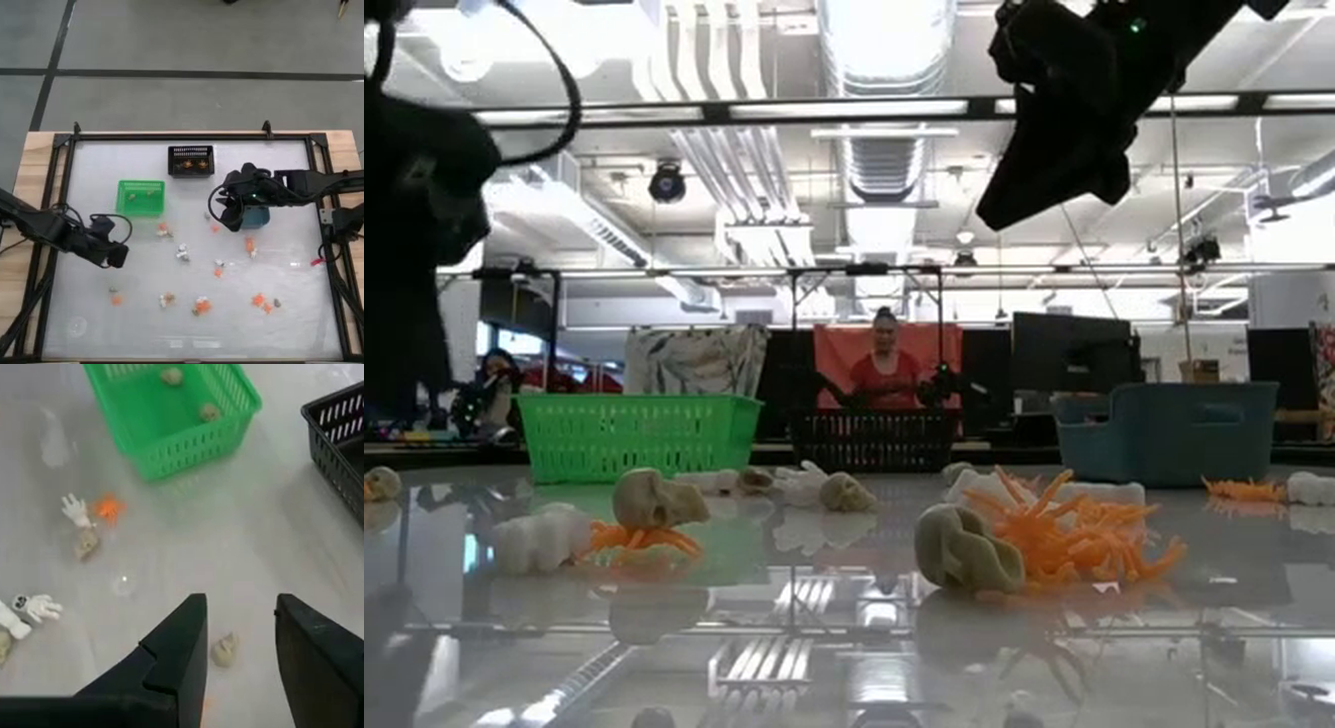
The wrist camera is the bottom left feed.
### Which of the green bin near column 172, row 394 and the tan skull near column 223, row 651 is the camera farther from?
the green bin

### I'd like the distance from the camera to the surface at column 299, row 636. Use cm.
8.3 centimeters

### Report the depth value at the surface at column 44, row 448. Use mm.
364 millimeters

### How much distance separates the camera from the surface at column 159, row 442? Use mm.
288 millimeters

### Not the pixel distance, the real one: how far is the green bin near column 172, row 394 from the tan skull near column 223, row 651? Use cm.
24.3 centimeters

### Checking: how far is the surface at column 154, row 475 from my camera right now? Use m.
0.325 meters

